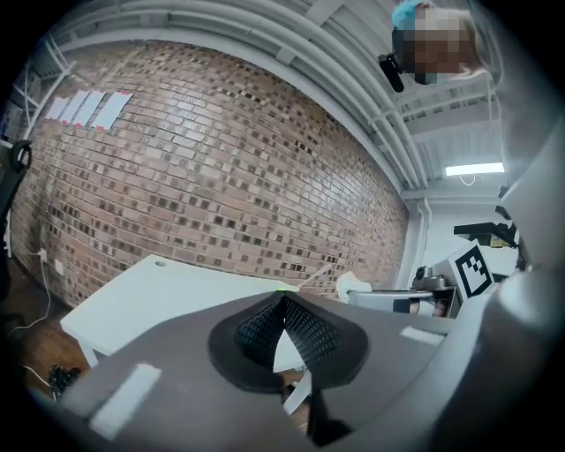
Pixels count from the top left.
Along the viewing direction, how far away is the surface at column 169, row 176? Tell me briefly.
That's 57.5cm.
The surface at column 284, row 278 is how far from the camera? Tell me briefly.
Its depth is about 93.1cm.
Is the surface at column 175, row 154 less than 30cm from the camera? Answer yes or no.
no
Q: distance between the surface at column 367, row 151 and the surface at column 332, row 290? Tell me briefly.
They're about 173.5cm apart.
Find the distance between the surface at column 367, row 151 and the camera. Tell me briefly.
Close to 142.7cm.
